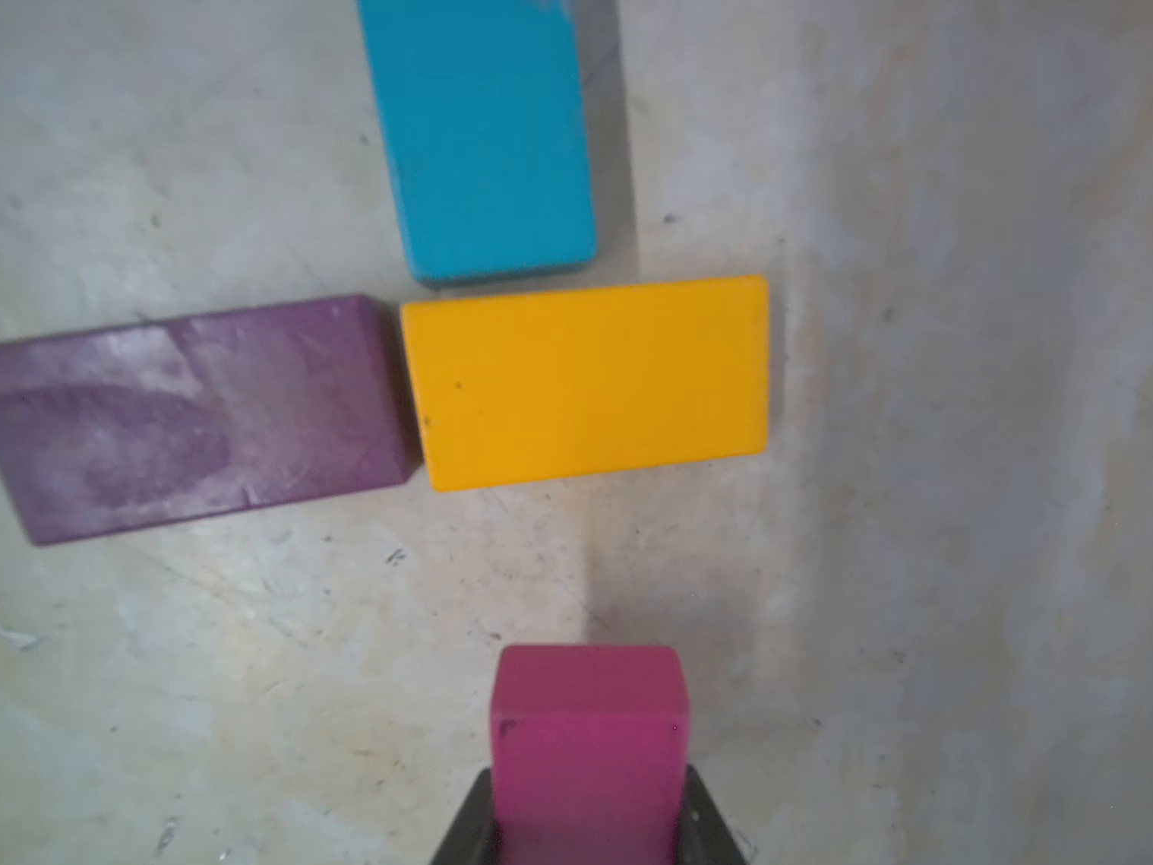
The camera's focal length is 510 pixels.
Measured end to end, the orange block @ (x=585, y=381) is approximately 6 cm.
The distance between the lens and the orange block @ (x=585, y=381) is 9 cm.
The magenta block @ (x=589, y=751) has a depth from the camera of 7 cm.
